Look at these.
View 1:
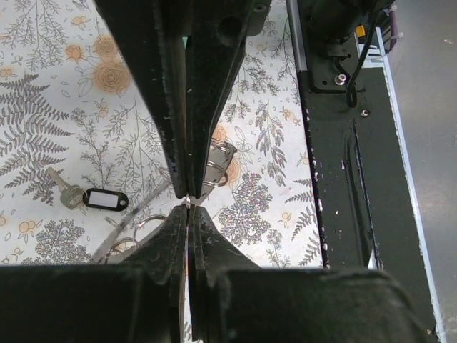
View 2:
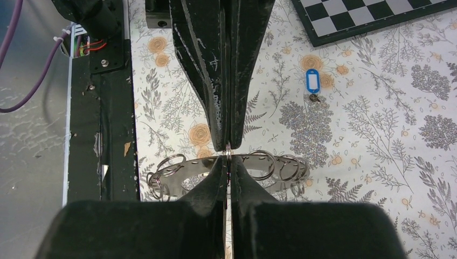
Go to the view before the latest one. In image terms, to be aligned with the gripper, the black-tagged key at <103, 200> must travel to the right.
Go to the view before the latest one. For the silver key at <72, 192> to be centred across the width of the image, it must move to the right.
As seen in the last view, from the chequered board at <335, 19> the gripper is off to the left.
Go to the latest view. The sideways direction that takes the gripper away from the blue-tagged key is left.
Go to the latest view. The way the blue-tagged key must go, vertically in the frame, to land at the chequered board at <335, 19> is up.
